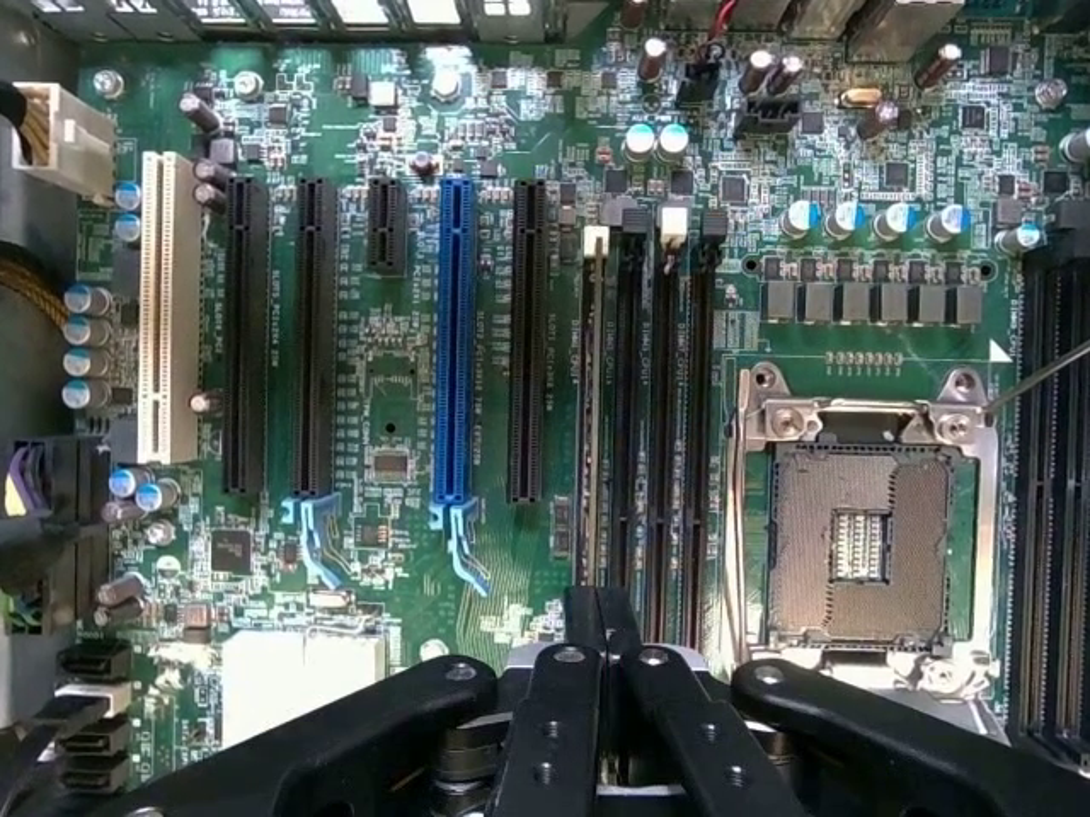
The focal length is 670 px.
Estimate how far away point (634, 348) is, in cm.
18.9
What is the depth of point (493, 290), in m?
0.194
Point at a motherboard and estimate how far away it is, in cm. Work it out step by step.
Pixel: (637, 305)
Opposite edges: (77, 413), (1020, 347)
Apparent size = √((1020 − 77)² + (413 − 347)²) = 945 px
Actual size ≈ 27.4 cm
Distance = focal length × actual size ÷ apparent size = 670 × 27.4 ÷ 945 = 19.4 cm
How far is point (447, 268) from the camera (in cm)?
18.6
